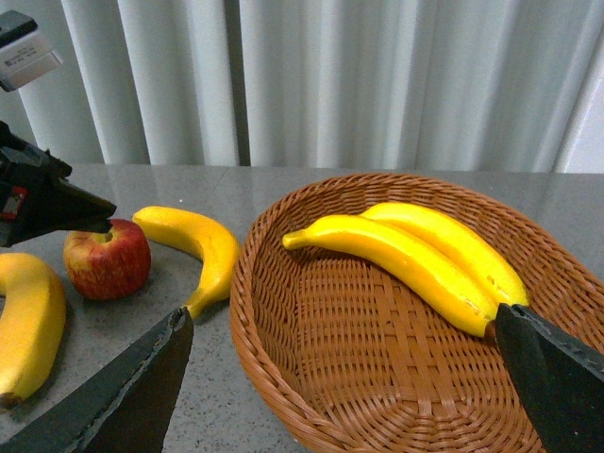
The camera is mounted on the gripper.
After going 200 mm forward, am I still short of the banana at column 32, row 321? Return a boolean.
False
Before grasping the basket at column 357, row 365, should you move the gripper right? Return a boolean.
True
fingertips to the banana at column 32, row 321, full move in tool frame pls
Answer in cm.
Left 20.7 cm / down 12.5 cm / forward 12.7 cm
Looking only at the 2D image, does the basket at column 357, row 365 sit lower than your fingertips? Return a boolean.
True
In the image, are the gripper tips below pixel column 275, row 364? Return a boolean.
False
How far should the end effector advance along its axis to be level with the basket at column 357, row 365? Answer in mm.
108 mm
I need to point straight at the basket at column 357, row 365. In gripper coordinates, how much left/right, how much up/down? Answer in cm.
Right 3.0 cm / down 14.8 cm
